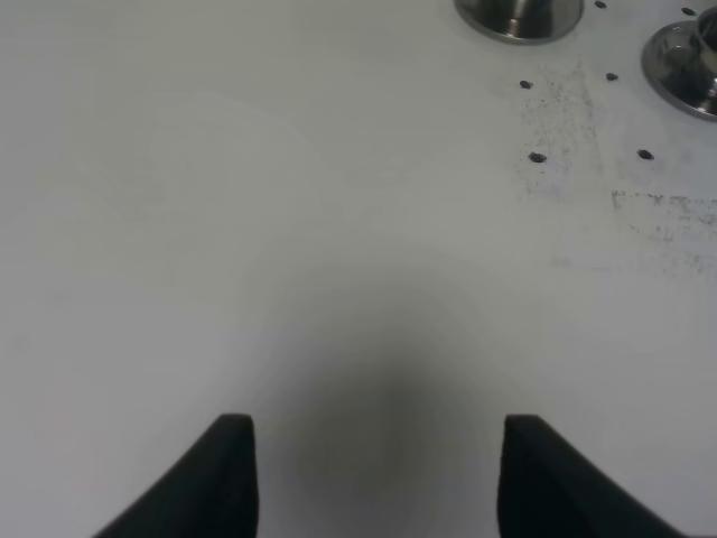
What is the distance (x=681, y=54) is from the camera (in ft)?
1.535

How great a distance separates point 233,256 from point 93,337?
0.261 feet

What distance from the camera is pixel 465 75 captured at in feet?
1.509

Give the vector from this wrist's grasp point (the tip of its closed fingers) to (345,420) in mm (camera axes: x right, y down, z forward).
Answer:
(-12, 38, 191)

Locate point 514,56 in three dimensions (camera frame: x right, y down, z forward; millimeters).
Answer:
(104, -151, 476)

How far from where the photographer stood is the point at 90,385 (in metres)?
0.315

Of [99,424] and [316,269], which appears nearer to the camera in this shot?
[99,424]

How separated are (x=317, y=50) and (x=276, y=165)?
0.356 ft

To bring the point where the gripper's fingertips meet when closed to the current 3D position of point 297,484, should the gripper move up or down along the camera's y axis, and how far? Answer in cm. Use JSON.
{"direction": "down", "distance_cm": 6.2}

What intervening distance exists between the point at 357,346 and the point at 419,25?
0.867ft

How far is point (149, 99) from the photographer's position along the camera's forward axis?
42.4 cm

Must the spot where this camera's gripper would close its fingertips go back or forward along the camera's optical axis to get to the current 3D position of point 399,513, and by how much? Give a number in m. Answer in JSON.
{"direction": "forward", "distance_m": 0.170}

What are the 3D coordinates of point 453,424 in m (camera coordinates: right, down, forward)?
(0.041, 0.071, 0.318)

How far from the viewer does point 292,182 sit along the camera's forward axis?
39.4 cm

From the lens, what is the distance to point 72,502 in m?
0.285

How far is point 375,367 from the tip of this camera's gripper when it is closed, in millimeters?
208

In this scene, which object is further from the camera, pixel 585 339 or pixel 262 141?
pixel 262 141

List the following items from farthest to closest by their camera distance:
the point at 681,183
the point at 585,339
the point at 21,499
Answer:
the point at 681,183 → the point at 585,339 → the point at 21,499

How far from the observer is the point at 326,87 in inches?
17.42

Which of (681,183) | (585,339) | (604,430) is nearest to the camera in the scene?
(604,430)

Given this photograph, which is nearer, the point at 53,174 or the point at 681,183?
the point at 53,174

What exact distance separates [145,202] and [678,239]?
302 mm

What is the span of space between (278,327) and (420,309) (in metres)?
0.074

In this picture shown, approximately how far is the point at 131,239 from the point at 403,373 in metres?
0.161

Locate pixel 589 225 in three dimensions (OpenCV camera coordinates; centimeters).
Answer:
(13.0, -2.7, 39.3)

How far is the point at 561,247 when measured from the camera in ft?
1.256

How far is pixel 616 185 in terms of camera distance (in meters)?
0.413
